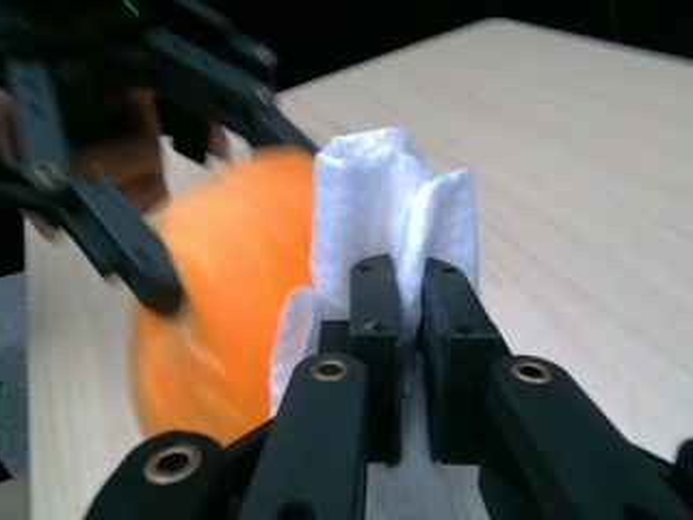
camera range to the white wipe at 388,224 - 10 centimeters
foreground pick, pixel 618,144 vs the orange plush ball at 232,293 - the orange plush ball at 232,293
camera depth of pixel 570,61 - 49 centimeters
farther item, pixel 16,334 vs pixel 564,256 - pixel 16,334
how much farther pixel 594,204 is than pixel 447,248 - 20 centimeters
lens-to-pixel 239,193 distance - 12 centimeters
dist pixel 564,256 to the white wipe at 388,224 - 21 centimeters
